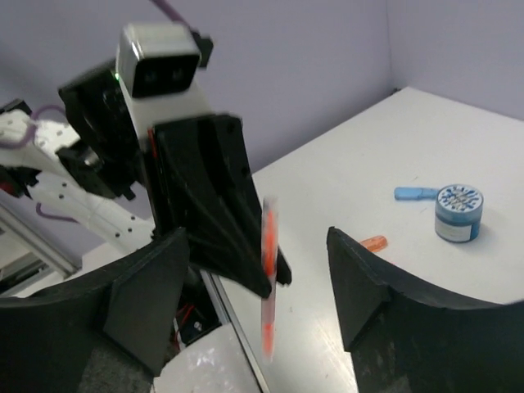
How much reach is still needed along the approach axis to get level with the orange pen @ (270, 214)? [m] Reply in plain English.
0.026 m or so.
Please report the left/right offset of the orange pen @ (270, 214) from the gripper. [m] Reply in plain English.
Close to 0.006 m right.
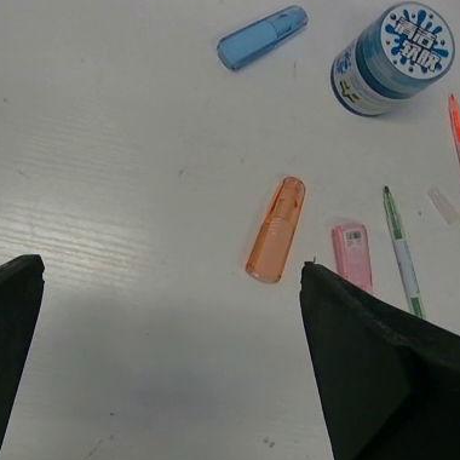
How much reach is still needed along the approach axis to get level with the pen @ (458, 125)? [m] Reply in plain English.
0.246 m or so.
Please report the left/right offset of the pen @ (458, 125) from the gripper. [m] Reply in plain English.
Close to 0.242 m right.
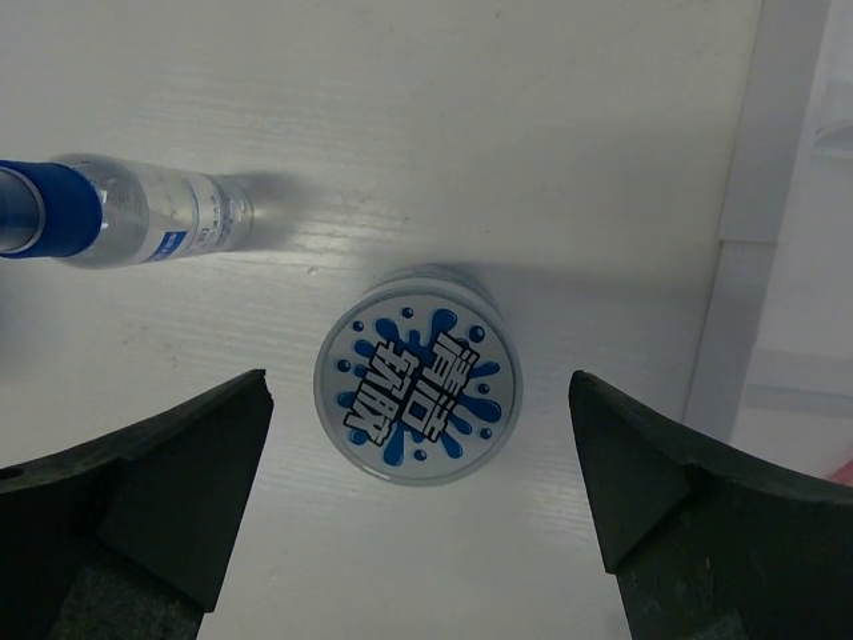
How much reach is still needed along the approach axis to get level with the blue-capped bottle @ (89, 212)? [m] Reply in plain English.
0.019 m or so.
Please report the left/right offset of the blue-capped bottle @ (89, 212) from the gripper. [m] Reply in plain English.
Close to 0.080 m left.
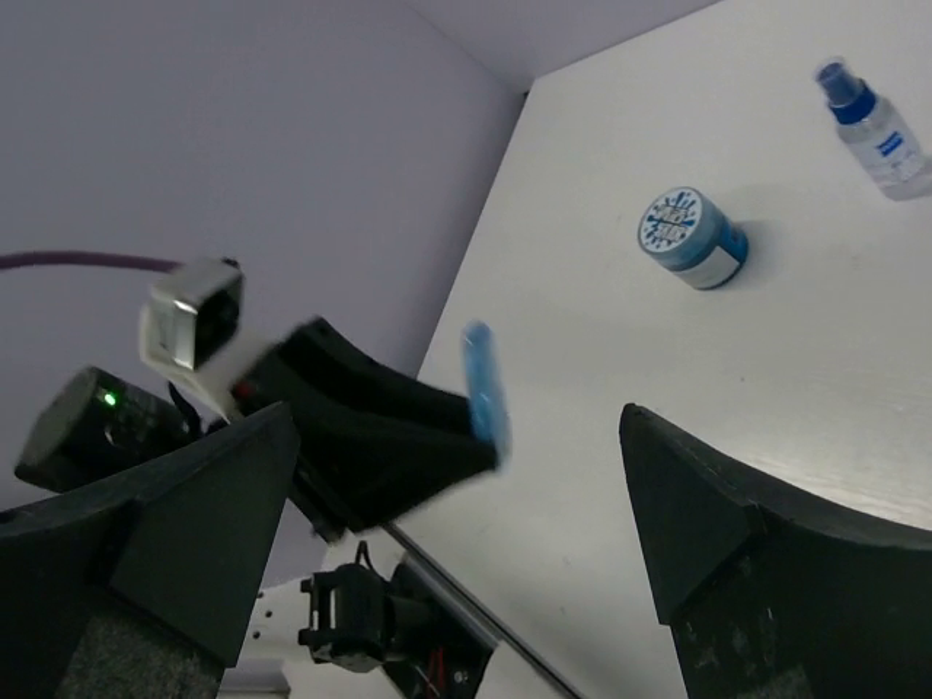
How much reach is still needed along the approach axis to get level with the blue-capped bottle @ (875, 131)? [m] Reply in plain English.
0.247 m or so.
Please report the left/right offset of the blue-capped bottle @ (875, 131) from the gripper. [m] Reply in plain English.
Close to 0.250 m right.
